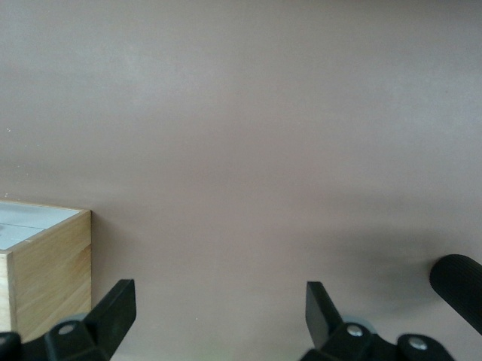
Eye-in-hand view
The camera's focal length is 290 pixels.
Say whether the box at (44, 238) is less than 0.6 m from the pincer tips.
Yes.

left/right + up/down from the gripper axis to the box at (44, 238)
Left 0.308 m and down 0.068 m.

